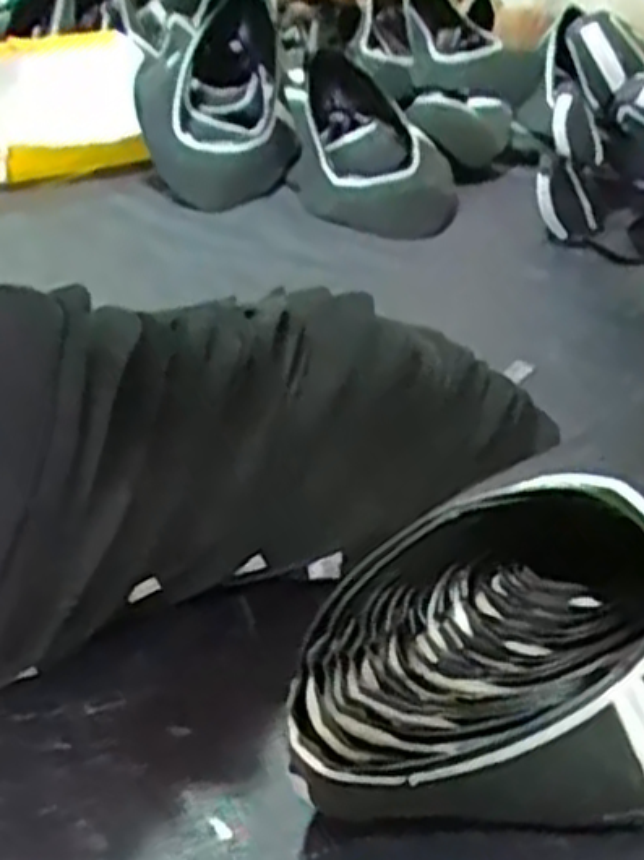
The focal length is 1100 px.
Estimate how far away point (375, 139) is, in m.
1.093
